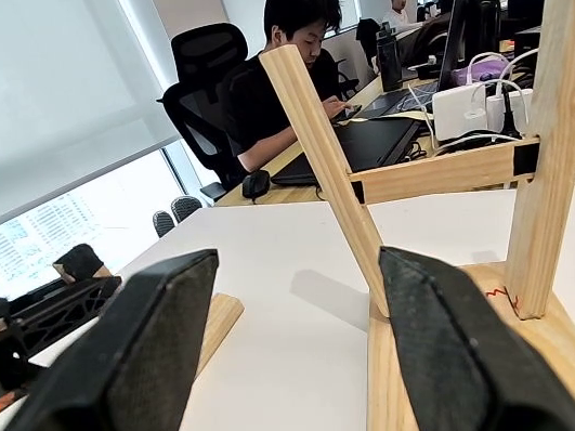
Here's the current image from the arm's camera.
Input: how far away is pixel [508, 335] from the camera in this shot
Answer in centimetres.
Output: 5.6 centimetres from the camera.
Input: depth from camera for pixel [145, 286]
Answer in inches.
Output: Pixel [145, 286] sits about 2.8 inches away.
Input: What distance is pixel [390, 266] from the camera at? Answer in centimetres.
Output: About 9.0 centimetres.
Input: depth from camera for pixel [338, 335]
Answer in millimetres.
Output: I'd estimate 292 millimetres.
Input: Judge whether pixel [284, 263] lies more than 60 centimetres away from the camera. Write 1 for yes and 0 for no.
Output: 0
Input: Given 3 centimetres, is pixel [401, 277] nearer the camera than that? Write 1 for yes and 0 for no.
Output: 0
